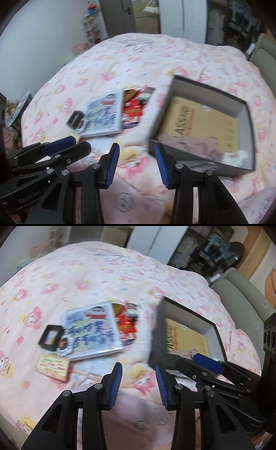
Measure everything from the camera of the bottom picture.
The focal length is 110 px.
### Which has more distance from the camera: the red packet at 126,326 or the yellow-and-pink card at 53,367?
That's the red packet.

### I want to know how far the cartoon comic book at 93,330 is from the camera. No need to be exact.
28 centimetres or so.

### Depth to the point at 44,339, please. No need to be exact.
About 22 centimetres from the camera.

### The point at 199,297 is how far from the camera? No need to be exact.
Roughly 74 centimetres.

### Which is the closer of the two, the point at 226,293 or the point at 206,265?
The point at 226,293 is closer.

### whether the point at 71,260 is farther from the viewer than the point at 215,352
Write 1 for yes and 0 for no.
1

